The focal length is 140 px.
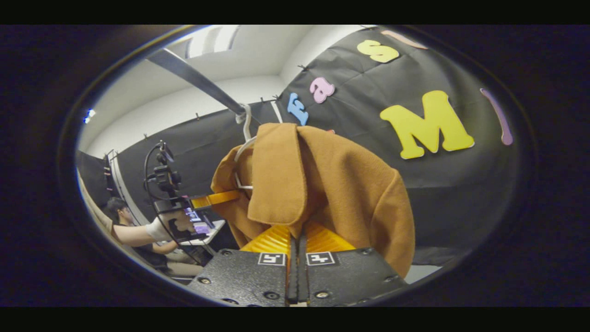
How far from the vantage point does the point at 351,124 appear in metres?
0.62

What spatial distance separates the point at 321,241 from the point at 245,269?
62 millimetres

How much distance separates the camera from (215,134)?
3.879ft

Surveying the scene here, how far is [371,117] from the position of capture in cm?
51.9

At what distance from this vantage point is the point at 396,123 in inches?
15.95

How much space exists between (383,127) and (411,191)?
1.287 ft

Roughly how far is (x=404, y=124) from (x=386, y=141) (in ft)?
0.54

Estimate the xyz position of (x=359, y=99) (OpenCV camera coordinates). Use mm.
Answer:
(302, -413, 499)

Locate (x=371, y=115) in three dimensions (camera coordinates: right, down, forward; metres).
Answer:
(0.355, -0.324, 0.513)

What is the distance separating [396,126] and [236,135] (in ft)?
4.32

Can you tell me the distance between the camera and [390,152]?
1.761 feet

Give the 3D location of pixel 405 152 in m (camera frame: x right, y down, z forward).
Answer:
(0.480, -0.119, 0.442)

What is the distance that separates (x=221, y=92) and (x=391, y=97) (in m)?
0.58

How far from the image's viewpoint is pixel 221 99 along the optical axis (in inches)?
6.60

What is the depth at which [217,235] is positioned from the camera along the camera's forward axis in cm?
120.6

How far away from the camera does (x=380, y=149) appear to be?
57.3cm

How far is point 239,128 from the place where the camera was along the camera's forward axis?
1.23 m

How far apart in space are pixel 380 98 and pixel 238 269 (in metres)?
0.67
